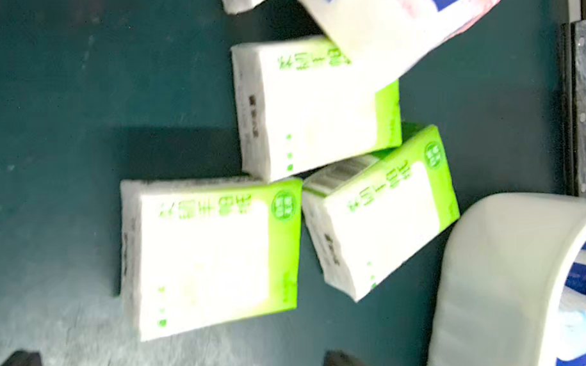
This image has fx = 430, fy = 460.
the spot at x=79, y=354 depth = 170 mm
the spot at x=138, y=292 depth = 155 mm
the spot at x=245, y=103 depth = 182 mm
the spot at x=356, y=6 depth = 170 mm
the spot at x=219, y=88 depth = 185 mm
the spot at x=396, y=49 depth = 172 mm
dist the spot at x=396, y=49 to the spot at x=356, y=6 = 21 mm
